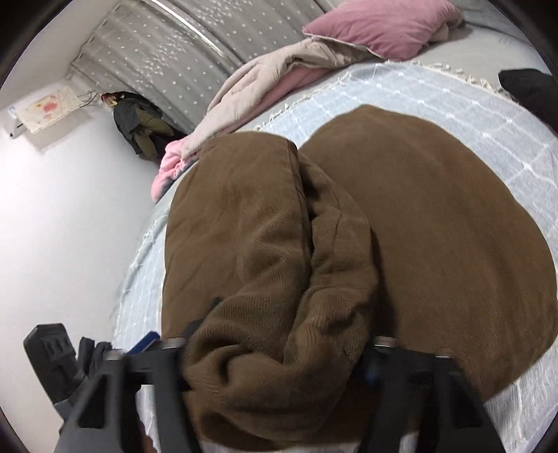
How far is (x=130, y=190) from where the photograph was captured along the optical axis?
4.703 feet

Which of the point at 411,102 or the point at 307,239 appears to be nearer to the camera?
the point at 307,239

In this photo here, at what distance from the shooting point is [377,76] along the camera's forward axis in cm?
34.7

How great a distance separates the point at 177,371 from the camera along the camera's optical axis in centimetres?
6.1

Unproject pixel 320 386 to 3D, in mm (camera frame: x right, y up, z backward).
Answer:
(15, -53, -65)

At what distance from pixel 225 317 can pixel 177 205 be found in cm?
17.0

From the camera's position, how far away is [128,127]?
1427 millimetres

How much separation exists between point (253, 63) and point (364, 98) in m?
0.84

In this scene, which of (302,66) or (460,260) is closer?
(460,260)

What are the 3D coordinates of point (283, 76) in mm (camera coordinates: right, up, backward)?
(13, 558, -557)

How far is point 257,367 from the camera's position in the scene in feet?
0.21

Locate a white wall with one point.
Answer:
(69, 226)

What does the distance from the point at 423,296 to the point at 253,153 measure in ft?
0.52

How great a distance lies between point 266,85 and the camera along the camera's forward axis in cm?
58.2

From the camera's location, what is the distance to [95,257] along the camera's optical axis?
3.298 feet

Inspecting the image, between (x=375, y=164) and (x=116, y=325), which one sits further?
(x=116, y=325)

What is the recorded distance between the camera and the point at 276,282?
94 mm

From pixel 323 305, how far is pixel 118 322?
28.35 inches
